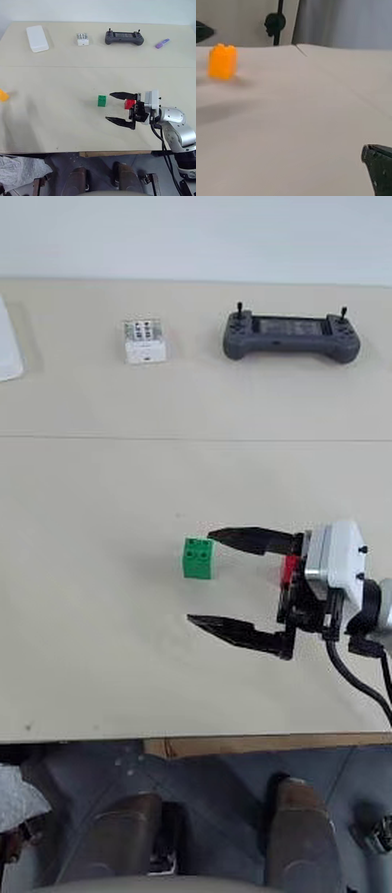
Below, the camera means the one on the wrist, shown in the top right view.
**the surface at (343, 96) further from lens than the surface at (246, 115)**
yes

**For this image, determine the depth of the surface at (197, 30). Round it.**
46cm

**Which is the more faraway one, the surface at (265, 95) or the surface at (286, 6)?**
the surface at (286, 6)

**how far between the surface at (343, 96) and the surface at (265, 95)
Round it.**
11cm

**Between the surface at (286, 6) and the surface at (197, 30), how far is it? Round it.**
77cm

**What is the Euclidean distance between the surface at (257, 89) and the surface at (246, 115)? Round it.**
9cm

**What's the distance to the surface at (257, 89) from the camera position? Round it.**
51cm

